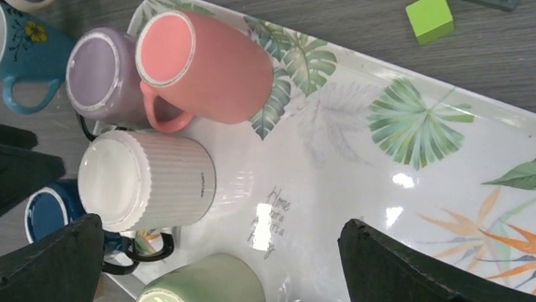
tool tip to the handle at <171, 126> (inches): 8.5
the tray at <487, 183> L/R of the jaws: right
camera-to-blue mug at <17, 50> distance (inches): 16.4
